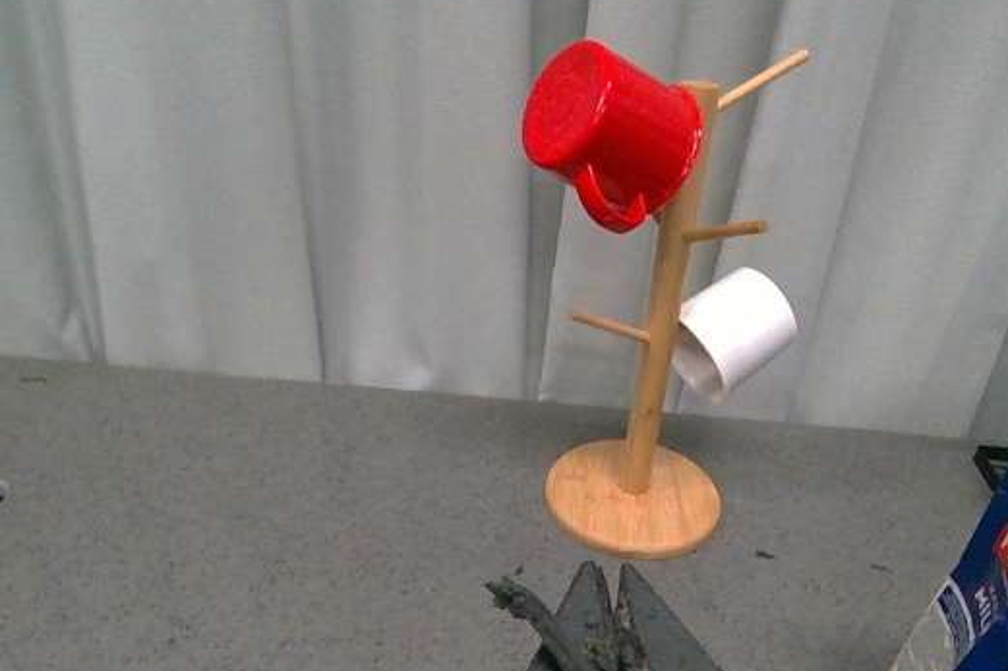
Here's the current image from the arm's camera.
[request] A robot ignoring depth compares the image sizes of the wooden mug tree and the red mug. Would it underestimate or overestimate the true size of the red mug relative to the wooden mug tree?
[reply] overestimate
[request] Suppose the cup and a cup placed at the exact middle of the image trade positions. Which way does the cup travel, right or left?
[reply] left
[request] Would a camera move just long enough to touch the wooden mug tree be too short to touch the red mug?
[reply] no
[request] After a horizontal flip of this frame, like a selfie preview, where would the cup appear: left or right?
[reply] left
